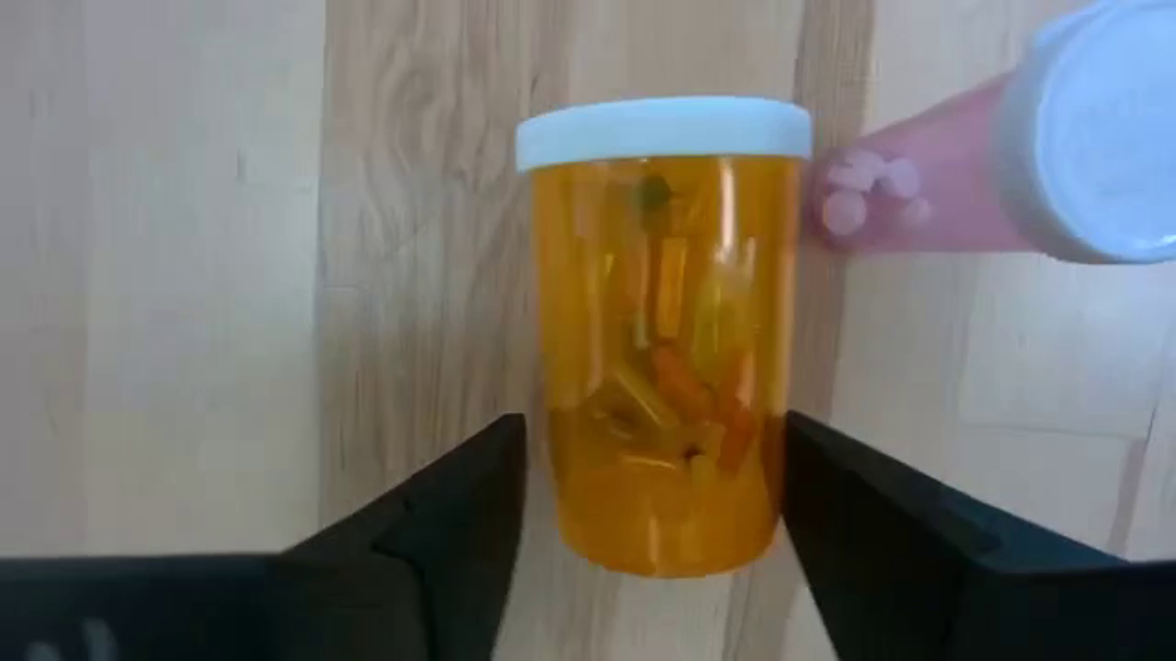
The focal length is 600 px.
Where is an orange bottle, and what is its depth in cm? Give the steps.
Position in the image: (664, 331)
Endpoints: (664, 98), (664, 577)
Size in the image = 577 - 98 = 479 px
True size: about 7.0 cm
Distance = focal length * true size / size in the image = 600 * 7.0 / 479 = 8.8 cm
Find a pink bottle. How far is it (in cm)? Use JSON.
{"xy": [956, 156], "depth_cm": 7.7}
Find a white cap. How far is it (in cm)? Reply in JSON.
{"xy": [1101, 125], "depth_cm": 5.8}
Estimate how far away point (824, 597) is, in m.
0.087
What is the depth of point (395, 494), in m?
0.073
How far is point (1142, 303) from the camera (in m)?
0.123
